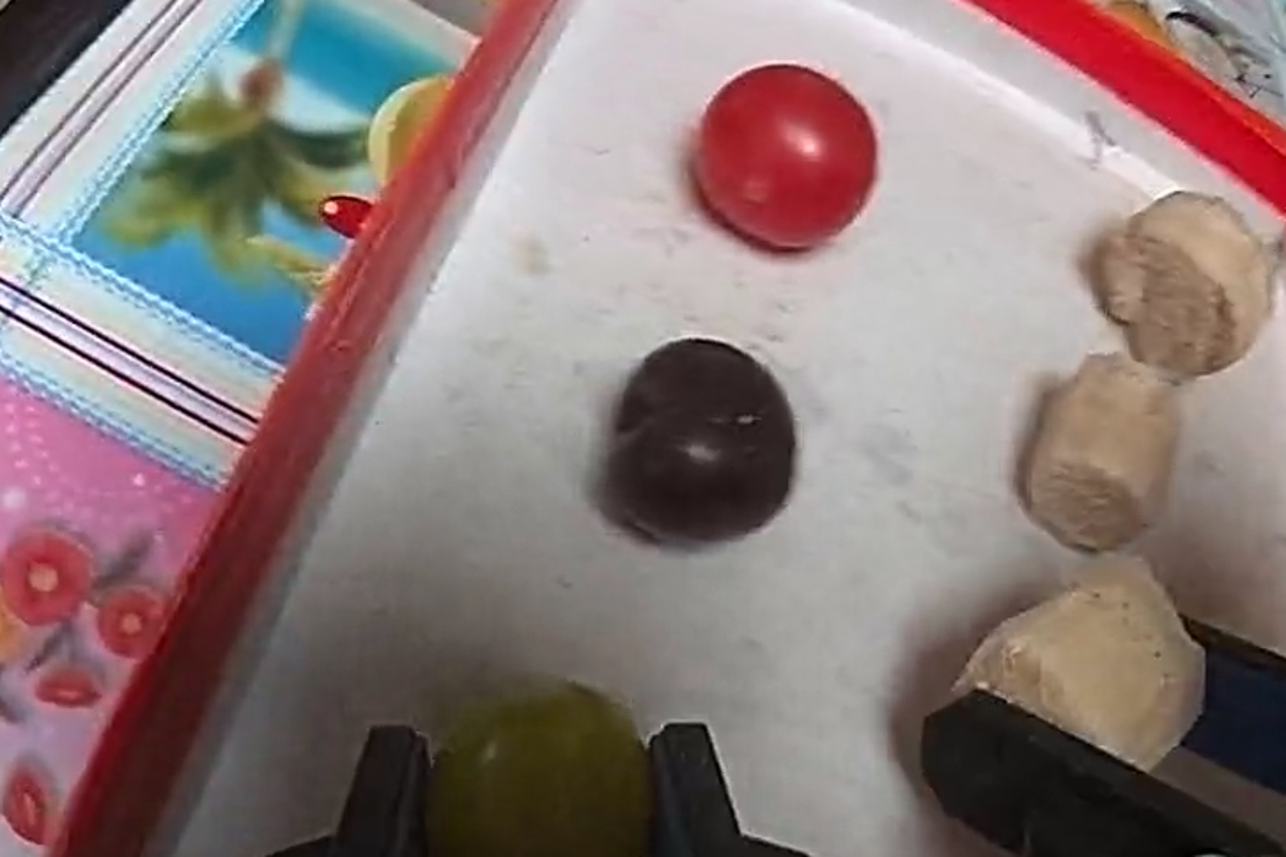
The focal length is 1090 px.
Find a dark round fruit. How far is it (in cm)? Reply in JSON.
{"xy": [700, 452], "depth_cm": 13.6}
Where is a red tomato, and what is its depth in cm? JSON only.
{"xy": [789, 156], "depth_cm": 16.3}
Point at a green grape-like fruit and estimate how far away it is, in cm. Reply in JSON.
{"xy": [542, 795], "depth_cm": 10.7}
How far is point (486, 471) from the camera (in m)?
0.15
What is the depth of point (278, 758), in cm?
12.8
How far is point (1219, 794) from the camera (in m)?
0.15
